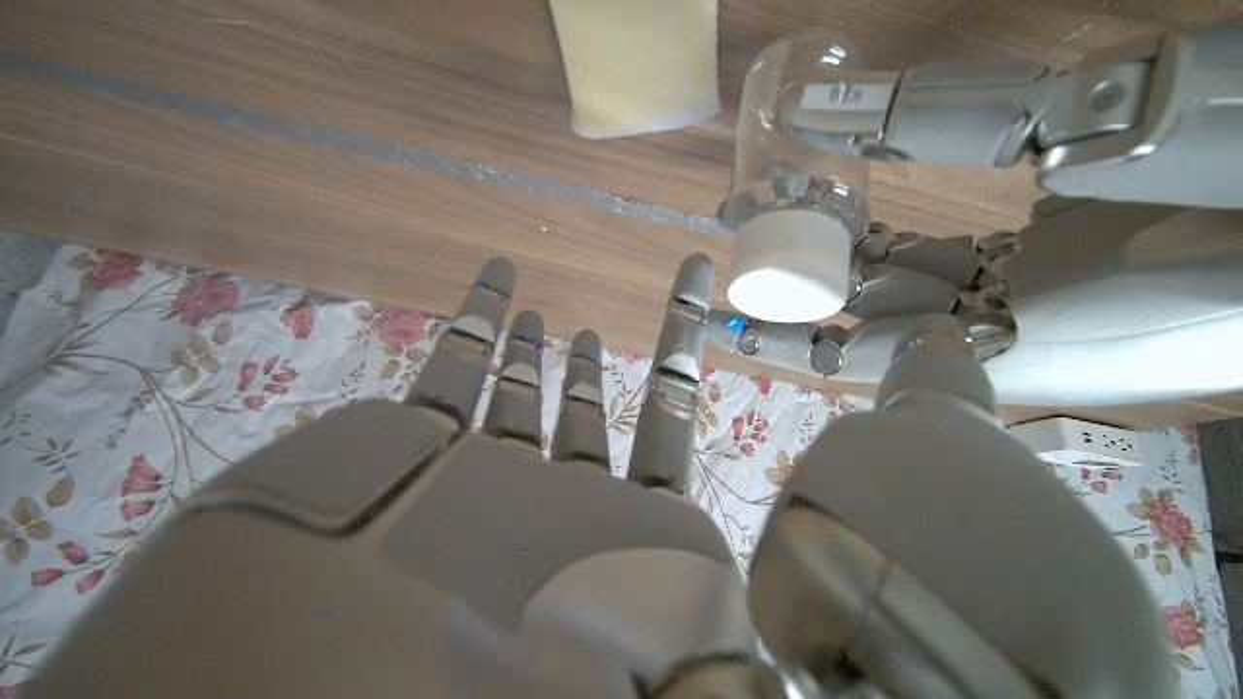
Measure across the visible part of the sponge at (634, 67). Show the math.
Actual size: about 7.1 cm
Edge pixels: (566, 70), (716, 64)
Size in the image = sqrt((716 - 566)^2 + (70 - 64)^2) = 150 px
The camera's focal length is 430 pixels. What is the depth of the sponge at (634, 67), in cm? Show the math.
Distance from the camera = focal length * actual size / size in the image = 430 * 7.1 / 150 = 20.4 cm
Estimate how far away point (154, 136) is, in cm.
30.6
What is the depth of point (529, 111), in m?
0.255
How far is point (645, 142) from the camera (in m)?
0.267
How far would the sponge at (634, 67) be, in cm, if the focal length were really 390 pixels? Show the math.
Distance from the camera = focal length * actual size / size in the image = 390 * 7.1 / 150 = 18.5 cm
